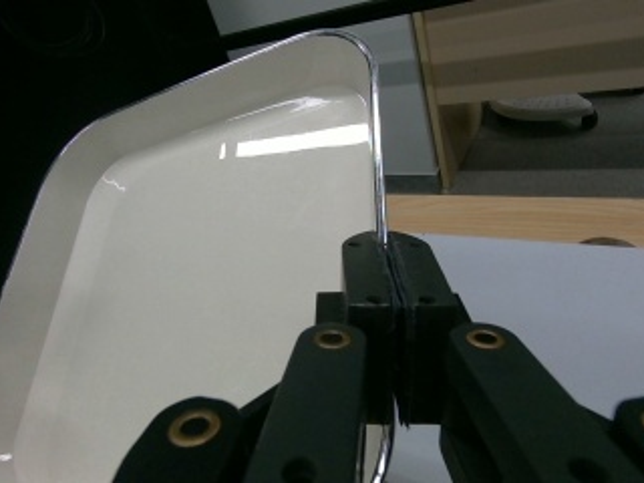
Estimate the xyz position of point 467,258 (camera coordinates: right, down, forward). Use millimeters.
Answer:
(121, 14, 357)

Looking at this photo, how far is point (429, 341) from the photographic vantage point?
0.254ft

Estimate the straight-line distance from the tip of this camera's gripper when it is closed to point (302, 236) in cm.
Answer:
7.5

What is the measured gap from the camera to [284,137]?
212 millimetres

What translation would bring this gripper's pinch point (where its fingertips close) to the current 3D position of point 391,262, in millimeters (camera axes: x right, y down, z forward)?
(1, -2, -15)

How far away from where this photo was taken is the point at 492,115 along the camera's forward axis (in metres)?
1.91

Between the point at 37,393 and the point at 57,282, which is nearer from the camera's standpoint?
the point at 37,393

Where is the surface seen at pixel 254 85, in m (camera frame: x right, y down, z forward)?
(-0.034, -0.079, 0.221)

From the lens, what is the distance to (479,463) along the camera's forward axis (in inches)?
2.53

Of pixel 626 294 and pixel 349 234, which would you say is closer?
pixel 349 234

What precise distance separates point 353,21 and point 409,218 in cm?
74.6

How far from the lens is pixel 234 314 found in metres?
0.18

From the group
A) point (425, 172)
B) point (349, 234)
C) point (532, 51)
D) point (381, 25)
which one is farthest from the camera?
point (425, 172)

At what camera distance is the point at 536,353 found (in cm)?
26.8

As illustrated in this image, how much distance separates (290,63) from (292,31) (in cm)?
100.0

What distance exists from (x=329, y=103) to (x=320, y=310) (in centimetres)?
14.1

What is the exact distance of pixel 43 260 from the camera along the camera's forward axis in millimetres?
250

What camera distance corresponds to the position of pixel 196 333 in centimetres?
19.2

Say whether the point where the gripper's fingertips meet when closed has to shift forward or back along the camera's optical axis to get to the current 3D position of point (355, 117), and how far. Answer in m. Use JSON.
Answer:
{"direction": "forward", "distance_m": 0.084}

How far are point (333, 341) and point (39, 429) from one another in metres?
0.21

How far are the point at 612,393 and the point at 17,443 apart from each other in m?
0.31

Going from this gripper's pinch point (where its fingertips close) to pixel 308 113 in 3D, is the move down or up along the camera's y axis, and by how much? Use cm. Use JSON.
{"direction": "up", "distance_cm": 6.8}

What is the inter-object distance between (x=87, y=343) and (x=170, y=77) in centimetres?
128.4

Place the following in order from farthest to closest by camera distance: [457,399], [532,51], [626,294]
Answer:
[532,51]
[626,294]
[457,399]

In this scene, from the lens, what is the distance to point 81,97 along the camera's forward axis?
1134 mm

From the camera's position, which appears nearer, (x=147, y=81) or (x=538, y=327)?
(x=538, y=327)

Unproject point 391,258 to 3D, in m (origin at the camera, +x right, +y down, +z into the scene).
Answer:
(0.016, 0.004, 0.100)
